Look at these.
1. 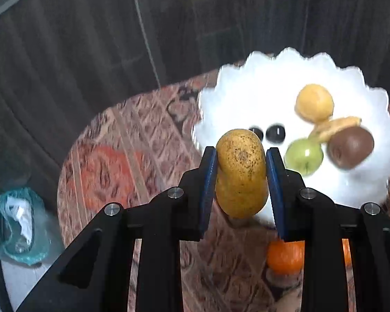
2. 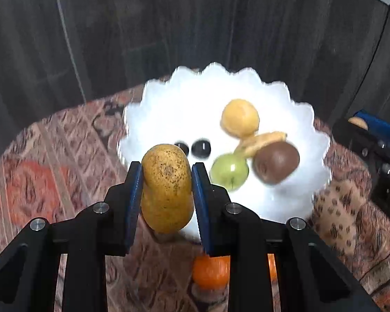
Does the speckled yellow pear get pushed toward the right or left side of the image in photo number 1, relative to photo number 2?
Right.
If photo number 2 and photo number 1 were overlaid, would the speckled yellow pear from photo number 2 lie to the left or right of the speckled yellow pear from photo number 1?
Left.
